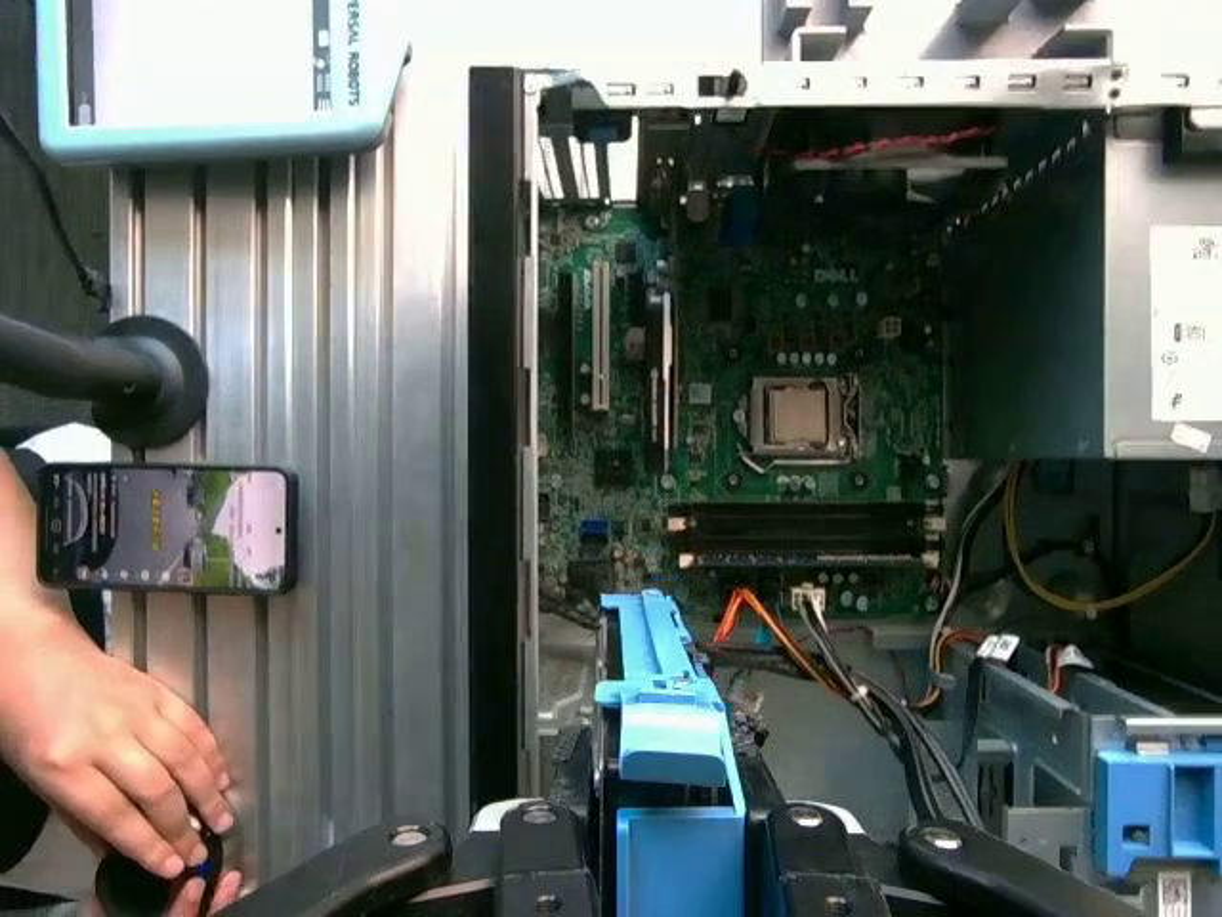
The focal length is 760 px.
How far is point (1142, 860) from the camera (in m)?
0.299
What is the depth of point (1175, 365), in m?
0.304
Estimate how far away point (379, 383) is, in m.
0.469
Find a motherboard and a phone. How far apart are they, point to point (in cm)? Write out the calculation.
Motherboard: at (739, 396), depth ≈ 44.9 cm
Phone: at (121, 526), depth ≈ 46.2 cm
Offset in the image plane ≈ 38.7 cm
Depth offset = 46.2 - 44.9 = 1.3 cm
Straight-line distance = sqrt(offset in the image plane^2 + depth offset^2) = sqrt(38.7^2 + 1.3^2) = 38.7 cm
